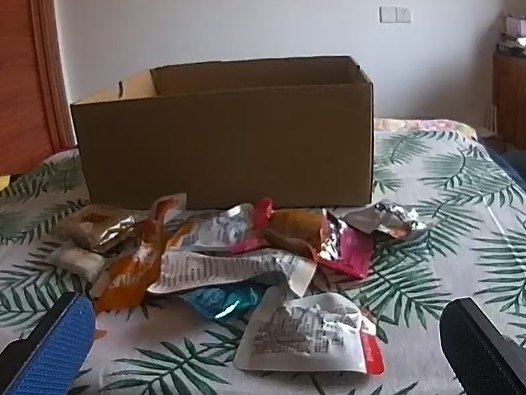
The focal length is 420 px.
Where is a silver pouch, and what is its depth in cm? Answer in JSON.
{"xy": [306, 334], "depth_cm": 23.0}
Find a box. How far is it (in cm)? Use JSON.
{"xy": [228, 134], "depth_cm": 39.0}
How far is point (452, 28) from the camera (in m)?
2.044
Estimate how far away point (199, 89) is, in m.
0.610
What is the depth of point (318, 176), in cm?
40.0
